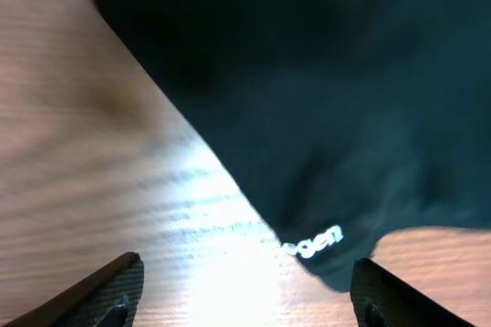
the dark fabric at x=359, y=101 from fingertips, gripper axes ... Right 0.048 m; up 0.041 m; forward 0.056 m
